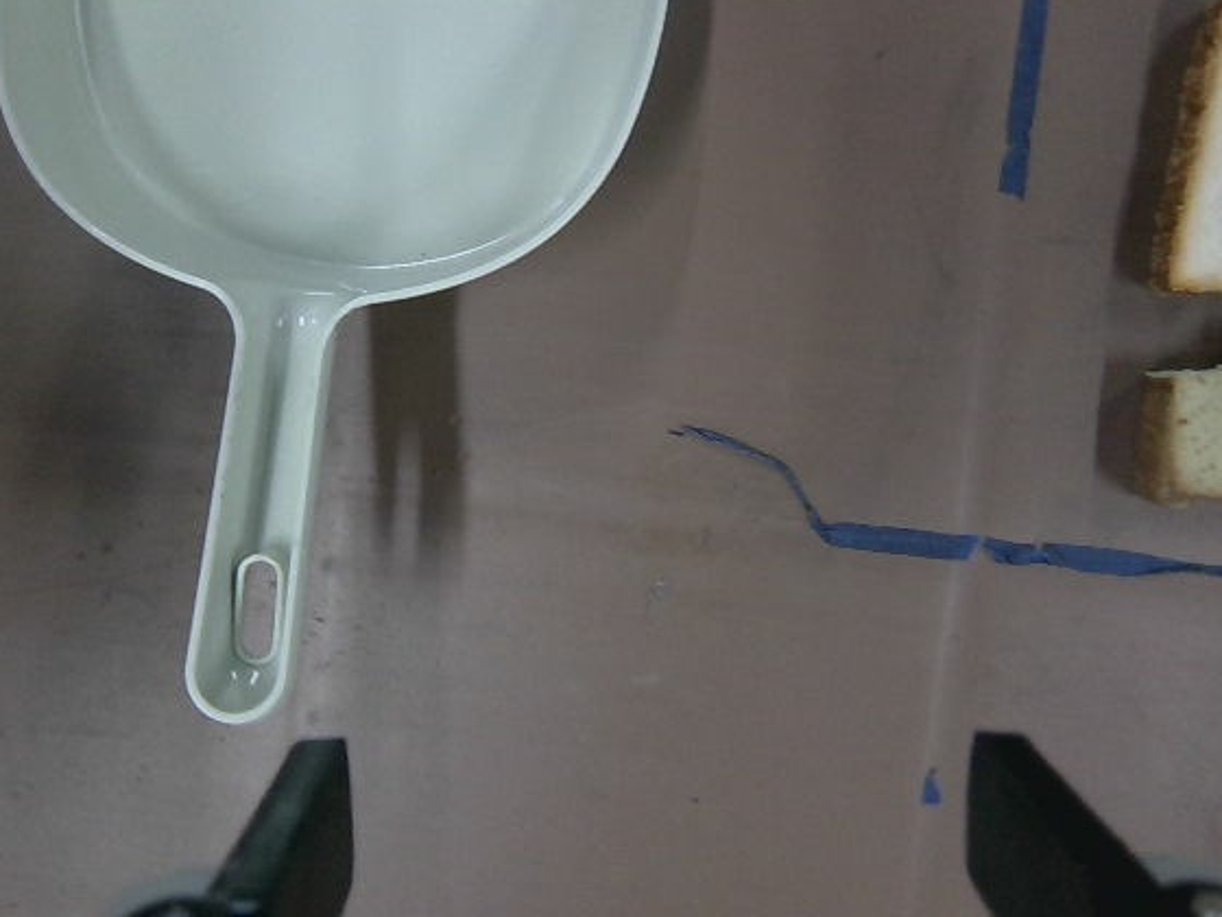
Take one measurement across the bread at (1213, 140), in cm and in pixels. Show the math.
Real size ~ 10.4 cm
Edges: (1213, 7), (1213, 291)
Size in the image = 291 - 7 = 284 px
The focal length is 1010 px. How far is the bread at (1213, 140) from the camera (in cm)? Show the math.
Depth = focal length * real size / size in the image = 1010 * 10.4 / 284 = 37.0 cm
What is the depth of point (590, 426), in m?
0.387
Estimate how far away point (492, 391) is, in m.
0.386
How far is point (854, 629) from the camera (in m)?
0.392
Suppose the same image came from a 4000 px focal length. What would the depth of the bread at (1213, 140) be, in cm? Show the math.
Depth = focal length * real size / size in the image = 4000 * 10.4 / 284 = 146.5 cm
